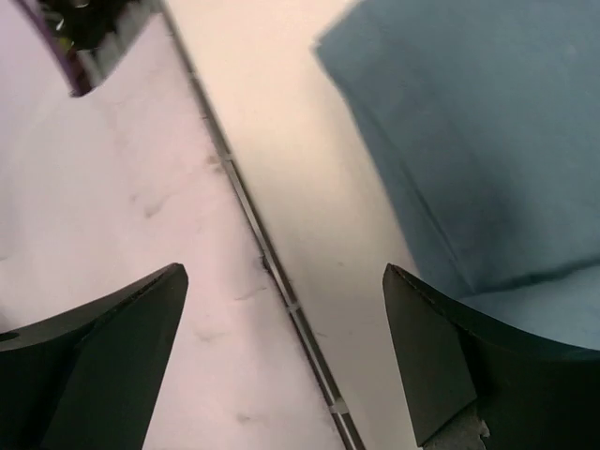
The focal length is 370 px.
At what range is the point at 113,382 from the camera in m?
0.091

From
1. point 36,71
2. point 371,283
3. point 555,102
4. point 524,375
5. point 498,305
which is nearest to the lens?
point 524,375

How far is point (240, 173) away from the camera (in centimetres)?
21.1

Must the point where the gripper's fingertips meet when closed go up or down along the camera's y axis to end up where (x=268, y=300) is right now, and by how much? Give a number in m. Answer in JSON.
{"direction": "down", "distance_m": 0.025}

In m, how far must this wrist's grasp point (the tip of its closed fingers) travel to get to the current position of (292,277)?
0.061

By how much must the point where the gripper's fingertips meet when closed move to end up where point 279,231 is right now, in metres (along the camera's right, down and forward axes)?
(-0.005, -0.016, 0.057)

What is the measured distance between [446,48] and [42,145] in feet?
1.101

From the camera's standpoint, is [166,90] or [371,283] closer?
[371,283]

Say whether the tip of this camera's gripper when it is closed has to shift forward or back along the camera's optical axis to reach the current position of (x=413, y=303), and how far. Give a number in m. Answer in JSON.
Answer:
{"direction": "back", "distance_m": 0.038}

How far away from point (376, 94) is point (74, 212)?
0.932ft

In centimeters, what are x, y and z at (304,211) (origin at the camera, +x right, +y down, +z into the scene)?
(0.2, -1.0, 19.5)

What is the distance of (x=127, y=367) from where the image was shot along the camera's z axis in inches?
3.83

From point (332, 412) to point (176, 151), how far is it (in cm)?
18.6

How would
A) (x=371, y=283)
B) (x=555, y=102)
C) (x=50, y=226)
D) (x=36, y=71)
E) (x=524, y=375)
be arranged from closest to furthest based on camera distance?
(x=524, y=375) < (x=555, y=102) < (x=371, y=283) < (x=36, y=71) < (x=50, y=226)

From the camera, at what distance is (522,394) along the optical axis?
57 millimetres

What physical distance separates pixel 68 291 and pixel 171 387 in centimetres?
15.5

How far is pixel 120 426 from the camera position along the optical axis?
95 millimetres

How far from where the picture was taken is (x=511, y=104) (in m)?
0.134

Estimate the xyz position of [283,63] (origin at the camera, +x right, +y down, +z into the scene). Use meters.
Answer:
(-0.008, -0.082, 0.179)

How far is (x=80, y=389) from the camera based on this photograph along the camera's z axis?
0.252 feet

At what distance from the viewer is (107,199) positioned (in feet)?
0.936

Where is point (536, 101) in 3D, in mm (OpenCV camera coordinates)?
(84, -46, 130)

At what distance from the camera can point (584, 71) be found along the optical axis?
0.397 ft

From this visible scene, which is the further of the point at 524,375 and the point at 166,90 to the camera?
the point at 166,90

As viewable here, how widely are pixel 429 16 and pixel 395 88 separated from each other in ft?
0.093

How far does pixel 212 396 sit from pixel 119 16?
269mm

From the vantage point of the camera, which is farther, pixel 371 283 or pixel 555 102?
pixel 371 283
